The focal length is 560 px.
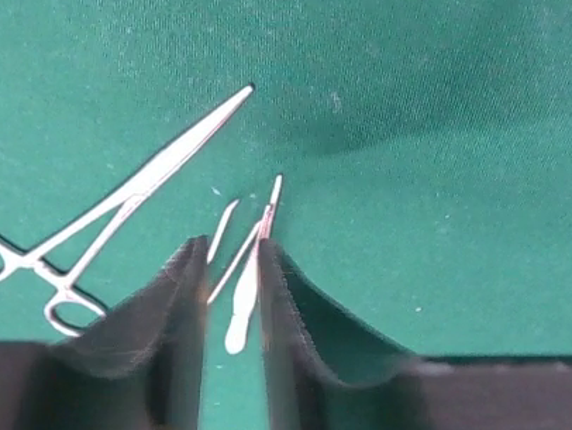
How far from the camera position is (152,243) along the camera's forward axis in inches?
8.02

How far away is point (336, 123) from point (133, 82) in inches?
2.37

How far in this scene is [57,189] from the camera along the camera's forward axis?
7.51 inches

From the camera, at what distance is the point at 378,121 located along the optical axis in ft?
0.52

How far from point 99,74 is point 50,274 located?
0.333 feet

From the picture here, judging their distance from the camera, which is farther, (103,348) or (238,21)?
(238,21)

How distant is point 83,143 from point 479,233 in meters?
0.13

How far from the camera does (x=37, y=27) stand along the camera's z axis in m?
0.15

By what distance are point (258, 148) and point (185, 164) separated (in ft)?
0.08

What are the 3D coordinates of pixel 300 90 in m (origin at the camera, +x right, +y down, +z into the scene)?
(0.004, -0.035, 0.154)

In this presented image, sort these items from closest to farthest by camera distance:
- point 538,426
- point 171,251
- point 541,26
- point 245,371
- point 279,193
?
point 538,426 < point 541,26 < point 279,193 < point 171,251 < point 245,371

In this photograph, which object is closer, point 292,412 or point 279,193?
point 292,412

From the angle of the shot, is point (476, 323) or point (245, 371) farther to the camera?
point (245, 371)

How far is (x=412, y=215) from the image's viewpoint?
18.0 centimetres

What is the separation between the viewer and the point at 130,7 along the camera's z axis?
142 mm

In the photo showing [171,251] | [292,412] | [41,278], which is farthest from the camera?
[41,278]

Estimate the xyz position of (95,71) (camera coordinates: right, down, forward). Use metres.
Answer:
(-0.056, -0.042, 0.156)

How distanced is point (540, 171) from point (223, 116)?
0.09 meters

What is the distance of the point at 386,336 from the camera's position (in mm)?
224

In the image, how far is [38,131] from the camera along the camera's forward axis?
0.571 ft

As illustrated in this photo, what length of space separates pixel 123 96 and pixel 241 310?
10.2 cm

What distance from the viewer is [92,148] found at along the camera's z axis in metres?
0.18

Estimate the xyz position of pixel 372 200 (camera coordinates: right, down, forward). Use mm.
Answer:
(27, -5, 178)
